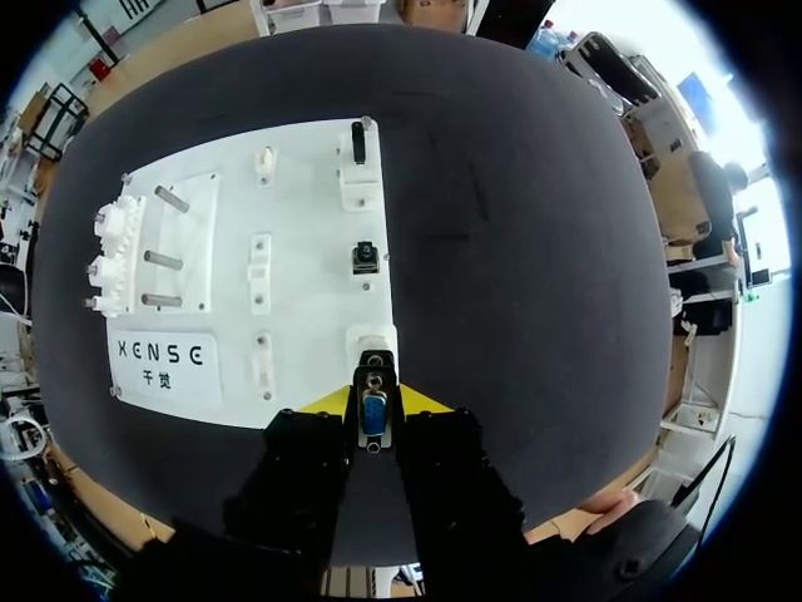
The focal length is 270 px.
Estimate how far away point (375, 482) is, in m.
0.18
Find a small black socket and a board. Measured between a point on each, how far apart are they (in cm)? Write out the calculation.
Small black socket: pixel (365, 257), depth ≈ 16.2 cm
Board: pixel (315, 315), depth ≈ 18.0 cm
Offset across the image ≈ 5.2 cm
Depth offset = 18.0 - 16.2 = 1.8 cm
Distance = √(offset across the image² + depth offset²) = √(5.2² + 1.8²) = 5.5 cm
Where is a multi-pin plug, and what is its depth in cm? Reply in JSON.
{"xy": [374, 418], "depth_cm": 9.6}
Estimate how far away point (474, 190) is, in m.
0.21
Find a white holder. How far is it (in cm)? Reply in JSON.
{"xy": [360, 183], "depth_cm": 17.1}
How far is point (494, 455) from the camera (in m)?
0.19
